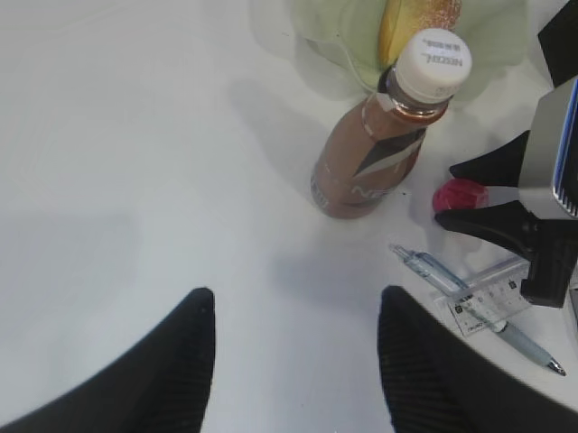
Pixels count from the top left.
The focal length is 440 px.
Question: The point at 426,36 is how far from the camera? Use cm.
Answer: 20.5 centimetres or so.

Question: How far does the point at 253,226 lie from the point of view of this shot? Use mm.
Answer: 334 millimetres or so.

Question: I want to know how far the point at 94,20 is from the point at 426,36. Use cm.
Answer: Around 29.4 centimetres, point to point.

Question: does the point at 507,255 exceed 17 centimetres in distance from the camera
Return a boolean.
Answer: True

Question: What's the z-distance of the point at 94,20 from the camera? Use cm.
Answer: I'd estimate 37.6 centimetres.

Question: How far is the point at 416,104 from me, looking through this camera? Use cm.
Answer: The point at 416,104 sits about 21.7 centimetres away.

